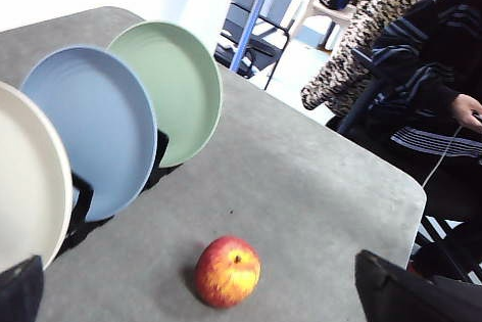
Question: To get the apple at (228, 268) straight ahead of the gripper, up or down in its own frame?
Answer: down

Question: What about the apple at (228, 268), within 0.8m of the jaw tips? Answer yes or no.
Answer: yes

